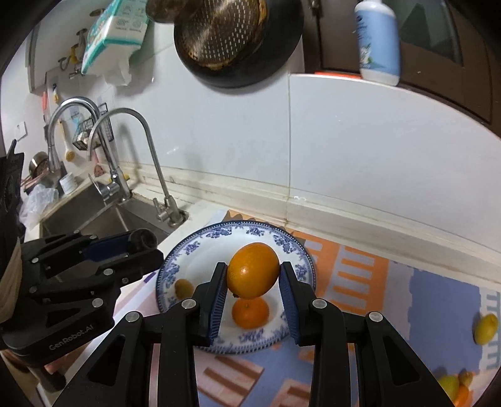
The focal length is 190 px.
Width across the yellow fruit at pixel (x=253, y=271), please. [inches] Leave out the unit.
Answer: 1.2
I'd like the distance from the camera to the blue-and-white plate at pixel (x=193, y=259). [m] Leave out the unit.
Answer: 0.281
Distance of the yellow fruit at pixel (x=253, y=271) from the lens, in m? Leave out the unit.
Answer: 0.108
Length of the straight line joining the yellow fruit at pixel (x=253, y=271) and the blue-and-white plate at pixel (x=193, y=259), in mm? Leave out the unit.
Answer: 199
